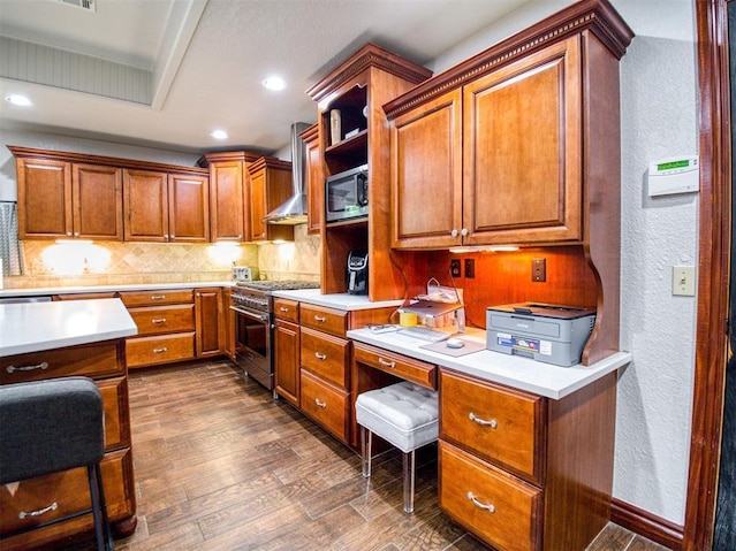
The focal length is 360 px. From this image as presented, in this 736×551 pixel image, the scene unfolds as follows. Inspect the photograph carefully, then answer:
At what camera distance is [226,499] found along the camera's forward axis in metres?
1.83

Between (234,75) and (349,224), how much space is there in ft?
4.62

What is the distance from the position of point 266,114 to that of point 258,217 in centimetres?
131

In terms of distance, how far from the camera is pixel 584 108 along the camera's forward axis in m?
1.38

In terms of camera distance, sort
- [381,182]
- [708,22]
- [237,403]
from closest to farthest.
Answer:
1. [708,22]
2. [381,182]
3. [237,403]

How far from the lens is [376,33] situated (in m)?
2.17

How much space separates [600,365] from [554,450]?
1.39 ft

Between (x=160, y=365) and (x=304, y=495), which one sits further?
(x=160, y=365)

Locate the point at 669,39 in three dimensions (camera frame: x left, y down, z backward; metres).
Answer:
(-1.23, -0.96, -1.47)

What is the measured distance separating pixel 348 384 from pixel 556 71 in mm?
1853

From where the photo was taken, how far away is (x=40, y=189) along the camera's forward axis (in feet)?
12.0

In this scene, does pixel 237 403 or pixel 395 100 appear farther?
pixel 237 403

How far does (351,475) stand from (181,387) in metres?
2.23

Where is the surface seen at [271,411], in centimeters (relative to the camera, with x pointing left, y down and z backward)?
(77, 108, -289)

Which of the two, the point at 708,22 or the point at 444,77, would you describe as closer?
the point at 708,22

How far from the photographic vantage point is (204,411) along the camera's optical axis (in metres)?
2.90

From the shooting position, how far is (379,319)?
227 cm

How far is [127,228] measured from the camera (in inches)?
160

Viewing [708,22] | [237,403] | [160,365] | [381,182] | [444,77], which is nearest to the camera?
[708,22]

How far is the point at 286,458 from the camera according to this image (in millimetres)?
2203

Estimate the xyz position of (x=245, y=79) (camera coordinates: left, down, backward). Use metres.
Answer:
(0.92, -1.49, -2.75)

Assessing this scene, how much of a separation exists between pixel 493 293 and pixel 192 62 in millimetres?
2528

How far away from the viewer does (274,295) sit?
9.78 feet
